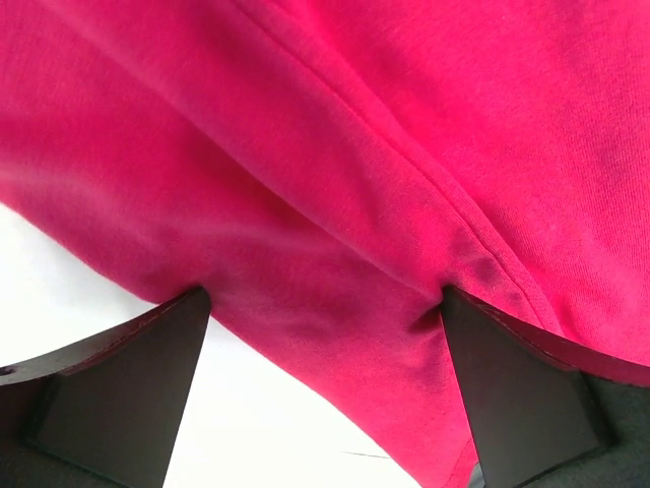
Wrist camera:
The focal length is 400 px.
[request] From the tips of the fingers, how far forward along the approach axis is the pink fabric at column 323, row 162?
[A] 18 millimeters [B] 36 millimeters
[reply] A
[request] hand lined up w/ the pink fabric to within 22 millimeters?
[A] Yes [B] No
[reply] B
